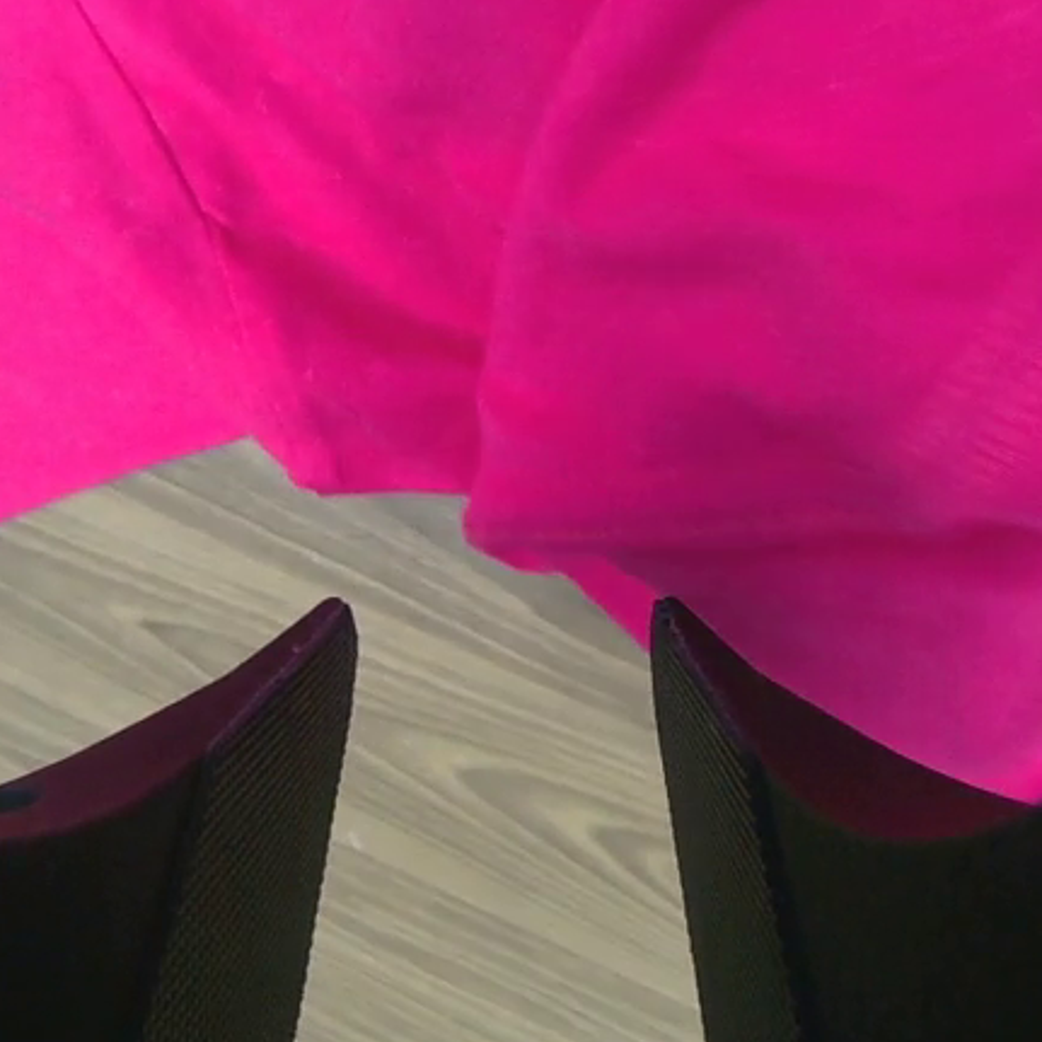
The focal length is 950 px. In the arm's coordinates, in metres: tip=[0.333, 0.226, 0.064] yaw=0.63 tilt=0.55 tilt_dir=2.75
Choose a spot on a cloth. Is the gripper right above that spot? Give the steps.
Cloth: pixel (811, 264)
Spot straight below the gripper: (546, 547)
Offset right in the picture ≈ 0.042 m
Offset up in the picture ≈ 0.054 m
Picture right, in the arm's axes = (cos(yaw), sin(yaw)) = (cos(0.63), sin(0.63)) = (0.808, 0.589)
Picture up, in the arm's axes = (-sin(yaw), cos(yaw)) = (-0.589, 0.808)
Move = offset right × picture right + offset up × picture up = 0.042 × (0.808, 0.589) + 0.054 × (-0.589, 0.808) = (0.002, 0.068) m
Target = tip + move = (0.333, 0.226) + (0.002, 0.068) = (0.335, 0.294) m
Distance to move = √(0.002² + 0.068²) = 0.068 m
Lined up (within 0.02 m)? 0.068 ≥ 0.02, so no
